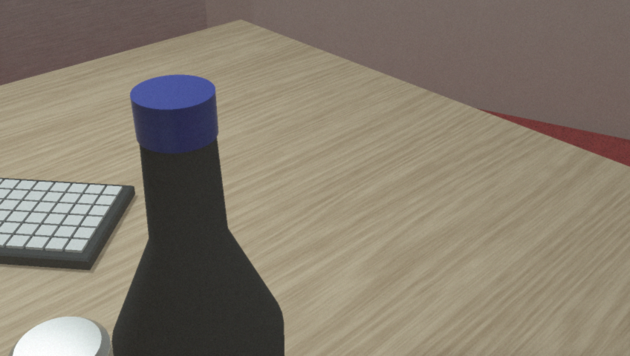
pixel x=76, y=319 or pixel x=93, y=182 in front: pixel x=76, y=319
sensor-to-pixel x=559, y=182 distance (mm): 756
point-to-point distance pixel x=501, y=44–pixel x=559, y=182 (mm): 2139
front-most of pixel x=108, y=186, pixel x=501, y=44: pixel x=108, y=186
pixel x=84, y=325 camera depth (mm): 367
